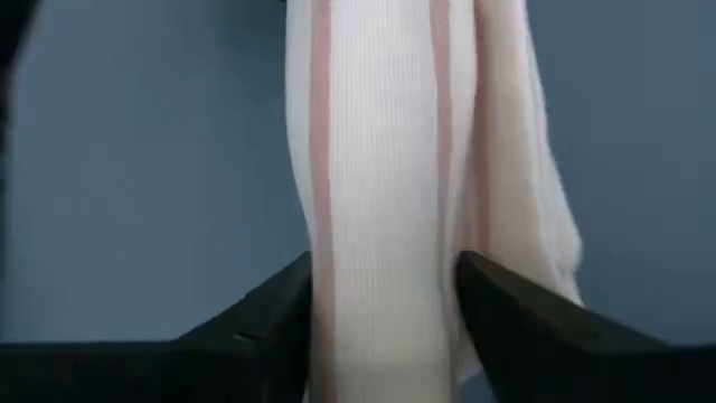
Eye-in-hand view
Q: Tell me the horizontal and vertical moves to align the end effector with the towel at pixel (391, 168). [millimetres] Positive means right and down.
A: [-3, -32]
